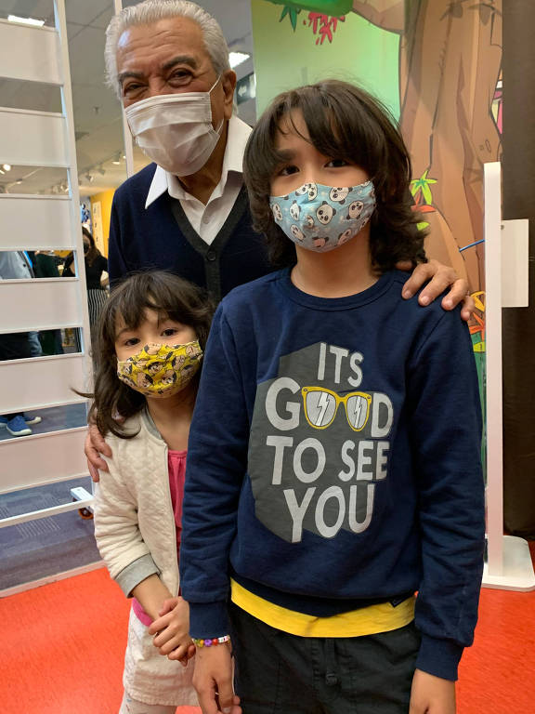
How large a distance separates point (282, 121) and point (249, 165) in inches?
3.4

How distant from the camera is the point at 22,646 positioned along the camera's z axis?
6.77 feet

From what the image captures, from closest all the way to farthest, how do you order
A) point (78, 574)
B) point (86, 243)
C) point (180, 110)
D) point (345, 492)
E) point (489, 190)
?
point (345, 492)
point (180, 110)
point (489, 190)
point (78, 574)
point (86, 243)

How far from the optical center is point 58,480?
2.70 metres

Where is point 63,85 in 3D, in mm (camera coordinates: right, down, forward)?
(-871, -1157, 2514)

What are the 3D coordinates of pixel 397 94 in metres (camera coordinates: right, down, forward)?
(0.64, -1.29, 2.89)

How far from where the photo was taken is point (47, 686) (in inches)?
73.0

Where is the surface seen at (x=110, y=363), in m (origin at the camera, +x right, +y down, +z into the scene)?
(-0.32, 0.01, 1.20)

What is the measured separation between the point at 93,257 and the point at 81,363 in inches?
27.6

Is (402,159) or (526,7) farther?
(526,7)

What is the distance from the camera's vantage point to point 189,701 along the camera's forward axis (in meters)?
1.19

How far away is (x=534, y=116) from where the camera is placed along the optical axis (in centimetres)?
237

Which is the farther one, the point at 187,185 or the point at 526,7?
the point at 526,7

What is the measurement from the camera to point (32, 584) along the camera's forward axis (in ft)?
8.04

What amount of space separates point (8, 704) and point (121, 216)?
4.95 feet

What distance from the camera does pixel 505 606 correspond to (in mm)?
2154

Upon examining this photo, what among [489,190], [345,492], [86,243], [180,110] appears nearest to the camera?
[345,492]

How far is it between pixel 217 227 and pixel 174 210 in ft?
0.36

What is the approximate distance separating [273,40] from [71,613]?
309 cm

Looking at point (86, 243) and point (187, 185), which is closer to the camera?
point (187, 185)

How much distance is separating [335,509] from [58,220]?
7.29 ft

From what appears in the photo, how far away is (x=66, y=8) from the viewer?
9.00 ft

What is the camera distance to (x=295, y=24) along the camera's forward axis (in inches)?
126
